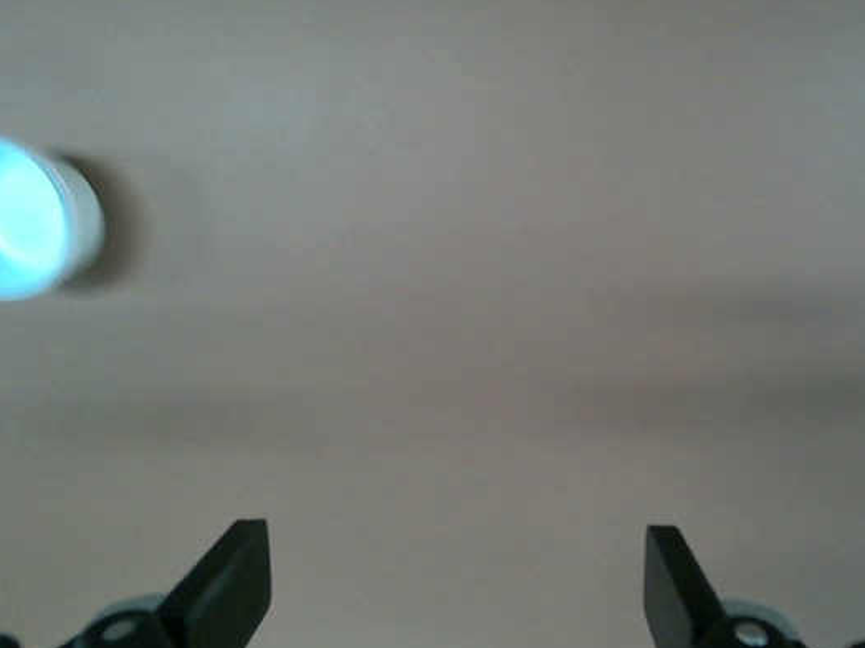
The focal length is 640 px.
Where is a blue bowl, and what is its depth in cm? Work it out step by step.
Location: (23, 220)
Edge pixels: (38, 152), (38, 295)
Apparent span = 295 − 152 = 143 px
Physical span ≈ 11.4 cm
Distance = focal length × physical span / apparent span = 640 × 11.4 / 143 = 51.0 cm
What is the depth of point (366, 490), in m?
0.58
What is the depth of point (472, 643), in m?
0.60
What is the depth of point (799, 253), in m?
0.51
